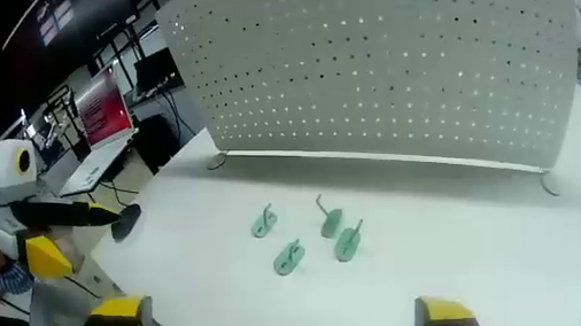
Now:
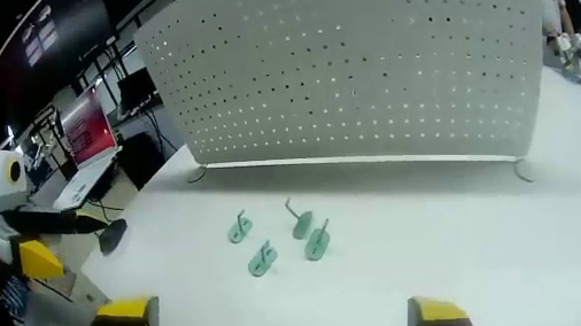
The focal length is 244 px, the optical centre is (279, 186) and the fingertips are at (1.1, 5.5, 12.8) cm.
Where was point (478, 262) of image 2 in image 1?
[494, 271]
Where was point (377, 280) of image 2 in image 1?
[404, 284]
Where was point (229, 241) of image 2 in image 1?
[251, 235]
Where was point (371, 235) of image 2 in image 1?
[399, 238]
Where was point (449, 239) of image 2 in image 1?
[470, 246]
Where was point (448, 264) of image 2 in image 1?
[467, 271]
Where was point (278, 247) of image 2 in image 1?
[305, 244]
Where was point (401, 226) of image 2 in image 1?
[426, 230]
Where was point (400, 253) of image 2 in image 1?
[425, 257]
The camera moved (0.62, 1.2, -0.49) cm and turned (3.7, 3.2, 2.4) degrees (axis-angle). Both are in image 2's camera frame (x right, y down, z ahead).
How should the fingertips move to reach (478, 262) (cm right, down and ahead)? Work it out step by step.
Match in image 1: (494, 271)
Lens distortion: too large to triangulate
Estimated depth ≈ 20.2 cm
Right of the camera ≈ 23.1 cm
Down from the camera ≈ 8.8 cm
Offset = (right, down, depth) - fingertips = (23.1, 8.8, 20.2) - (1.1, 5.5, 12.8) = (22.0, 3.3, 7.4) cm
If I closed now, would that point be between the fingertips? no
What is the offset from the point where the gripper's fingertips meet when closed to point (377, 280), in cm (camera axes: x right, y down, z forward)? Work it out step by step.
Match in image 1: (404, 284)
Lens distortion: too large to triangulate
Estimated depth ≈ 24.3 cm
Right of the camera ≈ 11.0 cm
Down from the camera ≈ 10.5 cm
Offset = (right, down, depth) - fingertips = (11.0, 10.5, 24.3) - (1.1, 5.5, 12.8) = (9.9, 5.0, 11.5) cm
If I closed now, would that point be between the fingertips? no
